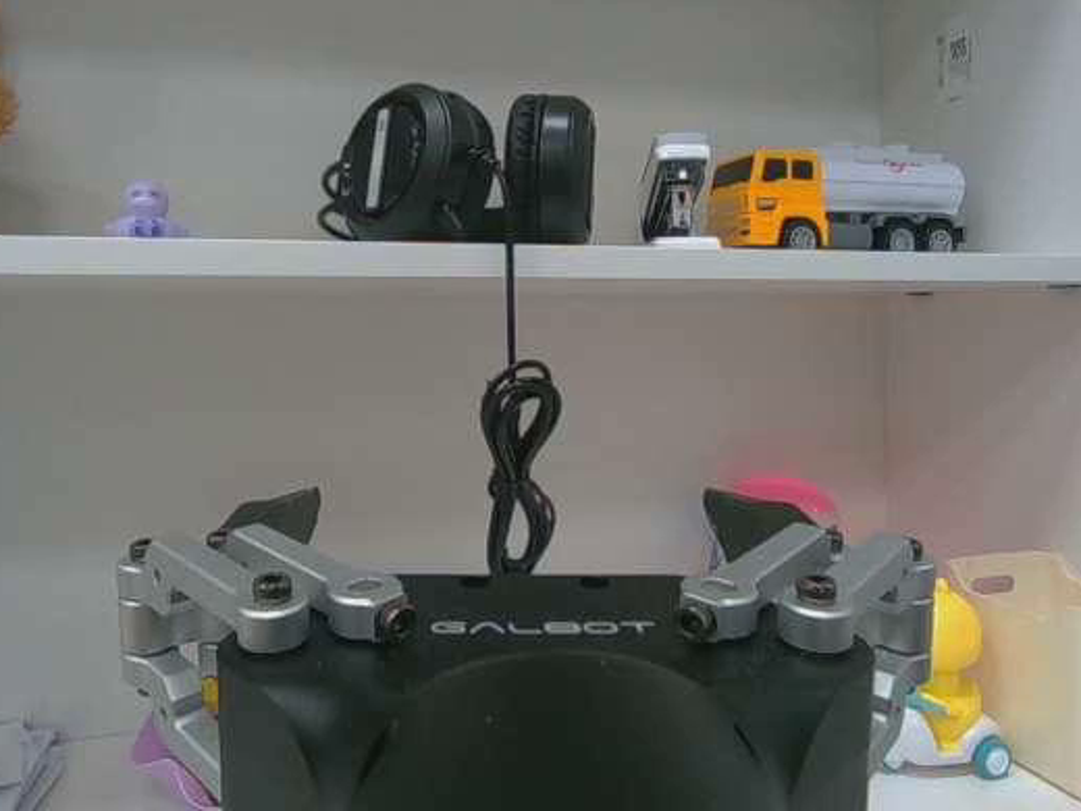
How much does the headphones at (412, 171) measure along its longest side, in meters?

0.152

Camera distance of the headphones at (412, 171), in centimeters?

44.7

